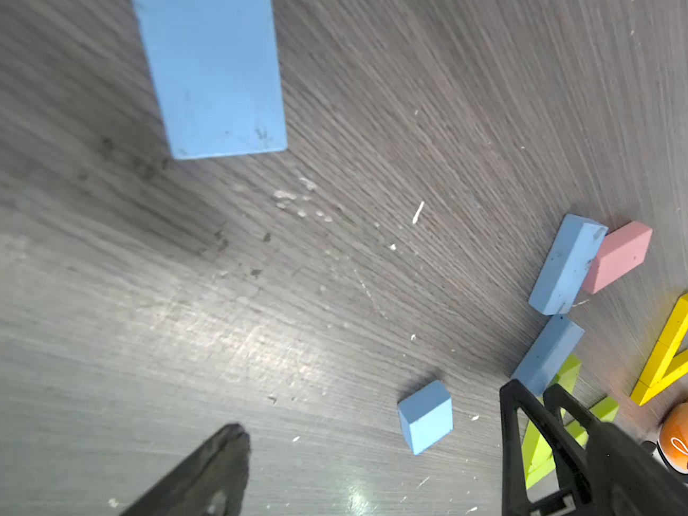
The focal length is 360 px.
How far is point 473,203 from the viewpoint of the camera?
16.2 centimetres

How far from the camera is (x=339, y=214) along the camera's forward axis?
0.139m

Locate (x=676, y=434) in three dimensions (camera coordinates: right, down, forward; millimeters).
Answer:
(584, 295, 535)

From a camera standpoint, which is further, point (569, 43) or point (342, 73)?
point (569, 43)

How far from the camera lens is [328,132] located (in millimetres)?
124

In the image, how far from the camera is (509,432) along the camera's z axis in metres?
0.200

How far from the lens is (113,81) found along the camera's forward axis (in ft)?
0.330

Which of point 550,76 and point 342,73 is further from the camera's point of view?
point 550,76

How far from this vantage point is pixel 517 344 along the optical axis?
23.3cm

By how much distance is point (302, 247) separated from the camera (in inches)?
5.47

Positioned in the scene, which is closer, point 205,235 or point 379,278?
point 205,235

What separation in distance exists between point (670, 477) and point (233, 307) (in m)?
0.134

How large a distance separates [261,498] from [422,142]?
0.586 ft

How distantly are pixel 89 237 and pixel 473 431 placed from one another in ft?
0.841

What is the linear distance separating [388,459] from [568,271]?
0.514 feet

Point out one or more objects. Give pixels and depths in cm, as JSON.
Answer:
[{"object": "long light blue brick", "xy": [207, 45], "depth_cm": 8.9}]

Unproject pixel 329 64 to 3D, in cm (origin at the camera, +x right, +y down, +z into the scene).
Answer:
(-0.4, -5.8, 11.5)

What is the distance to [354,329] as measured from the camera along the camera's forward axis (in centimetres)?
16.8
